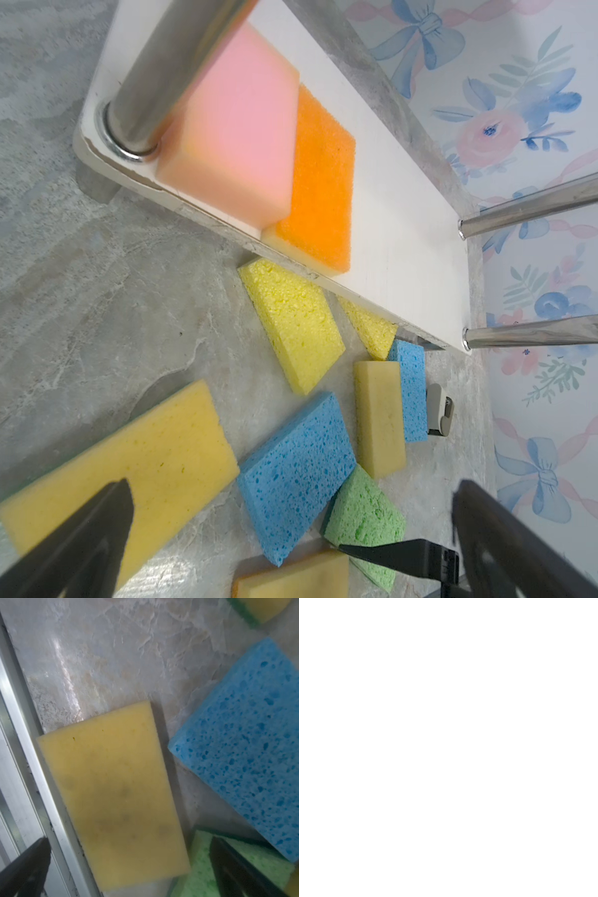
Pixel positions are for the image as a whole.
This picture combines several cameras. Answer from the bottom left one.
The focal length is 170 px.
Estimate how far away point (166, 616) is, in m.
0.105
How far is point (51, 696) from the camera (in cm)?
11.8
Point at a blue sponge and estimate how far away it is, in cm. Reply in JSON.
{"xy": [268, 755], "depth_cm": 10.9}
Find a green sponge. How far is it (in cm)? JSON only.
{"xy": [191, 879], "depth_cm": 13.0}
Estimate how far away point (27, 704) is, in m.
0.119
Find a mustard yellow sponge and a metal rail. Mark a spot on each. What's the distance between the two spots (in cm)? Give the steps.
Mustard yellow sponge: pixel (113, 795), depth ≈ 11.5 cm
Metal rail: pixel (18, 745), depth ≈ 12.6 cm
Difference in the image plane ≈ 7.8 cm
Depth difference = 12.6 − 11.5 = 1.1 cm
Total distance = √(difference in the image plane² + depth difference²) = √(7.8² + 1.1²) = 7.9 cm
